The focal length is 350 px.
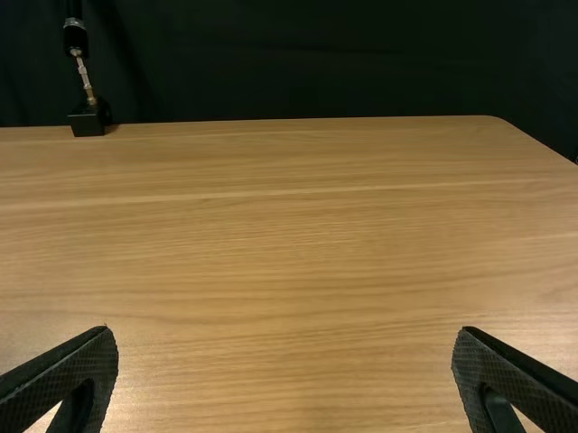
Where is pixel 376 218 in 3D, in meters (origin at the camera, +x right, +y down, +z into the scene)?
(0.100, 0.001, 0.379)

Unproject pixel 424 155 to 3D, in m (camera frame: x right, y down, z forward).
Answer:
(0.201, -0.090, 0.500)

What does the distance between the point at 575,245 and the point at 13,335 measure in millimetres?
504

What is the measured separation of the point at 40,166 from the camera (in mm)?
466

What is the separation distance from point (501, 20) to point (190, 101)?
565 mm

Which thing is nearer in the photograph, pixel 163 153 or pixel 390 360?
pixel 390 360

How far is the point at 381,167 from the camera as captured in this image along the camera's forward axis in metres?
0.469

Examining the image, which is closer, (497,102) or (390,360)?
(390,360)

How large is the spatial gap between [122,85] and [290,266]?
20.37 inches

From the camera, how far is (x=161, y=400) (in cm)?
22.1

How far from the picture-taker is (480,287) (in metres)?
0.302

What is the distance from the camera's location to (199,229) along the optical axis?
0.361 m

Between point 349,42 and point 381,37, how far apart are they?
0.057 meters

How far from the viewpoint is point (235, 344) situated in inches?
10.01

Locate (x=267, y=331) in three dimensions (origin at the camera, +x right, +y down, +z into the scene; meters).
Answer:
(-0.012, 0.086, 0.264)

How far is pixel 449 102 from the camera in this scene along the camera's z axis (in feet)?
2.203

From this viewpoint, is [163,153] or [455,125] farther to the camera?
[455,125]

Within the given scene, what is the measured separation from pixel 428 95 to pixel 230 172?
43.8cm

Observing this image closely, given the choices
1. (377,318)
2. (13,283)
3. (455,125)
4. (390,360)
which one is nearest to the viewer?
(390,360)

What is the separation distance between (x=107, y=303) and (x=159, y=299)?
41mm

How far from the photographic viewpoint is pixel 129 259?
1.064 feet

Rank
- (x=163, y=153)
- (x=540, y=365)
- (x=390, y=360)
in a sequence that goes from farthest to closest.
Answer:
1. (x=163, y=153)
2. (x=390, y=360)
3. (x=540, y=365)

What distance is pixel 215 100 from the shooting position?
2.146 feet
